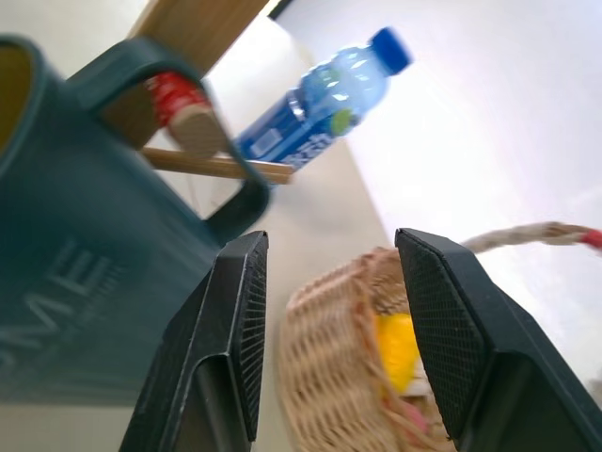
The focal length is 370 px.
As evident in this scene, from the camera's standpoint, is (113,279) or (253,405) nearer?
(253,405)

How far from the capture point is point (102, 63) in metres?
0.099

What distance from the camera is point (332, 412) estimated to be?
0.251 metres

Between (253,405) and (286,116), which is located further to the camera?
(286,116)

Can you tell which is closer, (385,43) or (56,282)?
(56,282)

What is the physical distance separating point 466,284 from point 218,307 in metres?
0.044

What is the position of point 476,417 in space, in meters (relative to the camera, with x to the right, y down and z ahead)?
(0.031, 0.033, 0.064)

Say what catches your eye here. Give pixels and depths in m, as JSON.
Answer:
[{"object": "red-tipped peg", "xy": [179, 104], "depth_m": 0.095}]

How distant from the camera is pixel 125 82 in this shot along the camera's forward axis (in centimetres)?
9.9

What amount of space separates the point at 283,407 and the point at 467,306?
25.1cm

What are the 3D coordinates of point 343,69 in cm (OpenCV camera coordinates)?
(4.0, -13.2, 31.3)

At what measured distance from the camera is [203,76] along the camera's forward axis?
0.119m

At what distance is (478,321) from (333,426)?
226 millimetres

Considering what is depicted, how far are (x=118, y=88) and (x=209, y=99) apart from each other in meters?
0.024

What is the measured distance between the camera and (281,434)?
273 millimetres

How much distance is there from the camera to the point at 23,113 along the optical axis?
8.0 cm

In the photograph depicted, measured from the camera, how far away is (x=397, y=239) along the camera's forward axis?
104 mm

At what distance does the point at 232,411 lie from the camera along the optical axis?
0.211ft
